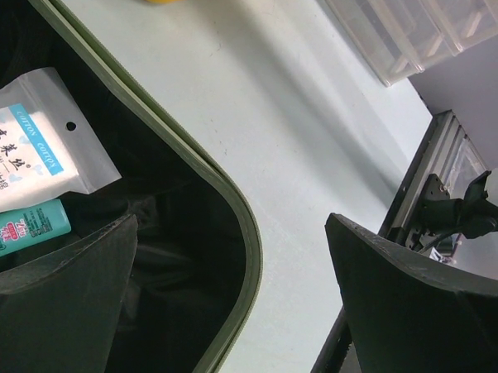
- When a scanner sweeps this picture from top to bottom, does it reach the teal tube later than the white packet located at column 18, row 150?
- yes
- Moving sideways, through which edge could the white packet located at column 18, row 150 leave the frame only after the longer trip: left or right?
- right
